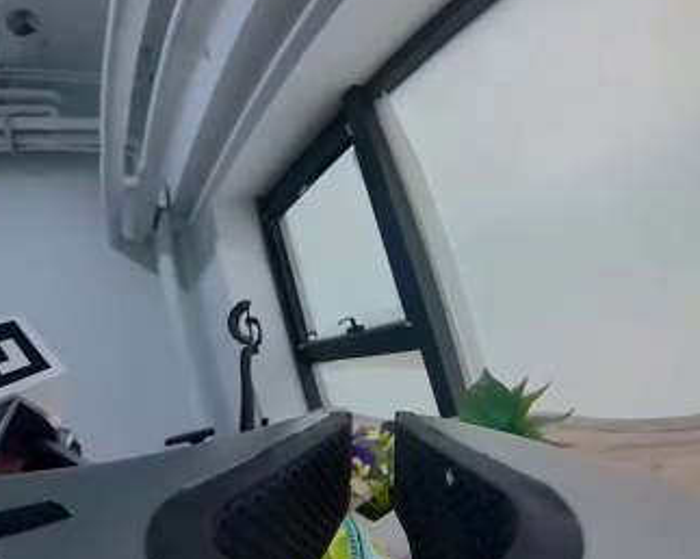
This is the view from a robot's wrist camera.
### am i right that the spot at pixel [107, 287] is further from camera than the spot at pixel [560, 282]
Yep.

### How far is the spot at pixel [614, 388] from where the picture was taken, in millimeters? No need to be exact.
677 millimeters.

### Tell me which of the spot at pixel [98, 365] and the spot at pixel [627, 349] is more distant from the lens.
The spot at pixel [98, 365].

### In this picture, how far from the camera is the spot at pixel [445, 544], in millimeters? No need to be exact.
77 millimeters.

